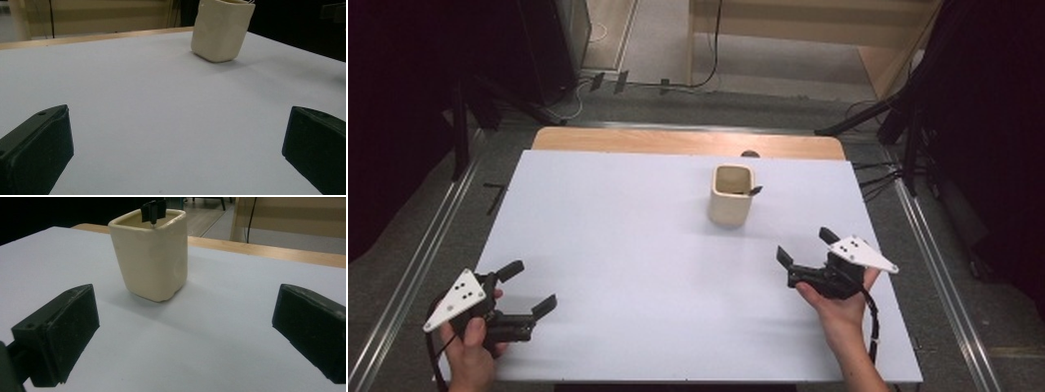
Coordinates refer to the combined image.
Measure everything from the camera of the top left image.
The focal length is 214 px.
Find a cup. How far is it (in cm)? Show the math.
Position in the image: (221, 27)
Endpoints: (195, 22), (244, 35)
Size in pixels = sqrt((244 - 195)**2 + (35 - 22)**2) = 51 px
Physical size ~ 9.7 cm
Distance = focal length * physical size / size in pixels = 214 * 9.7 / 51 = 40.7 cm
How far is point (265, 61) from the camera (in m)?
0.463
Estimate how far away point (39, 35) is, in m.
1.442
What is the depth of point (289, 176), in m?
0.203
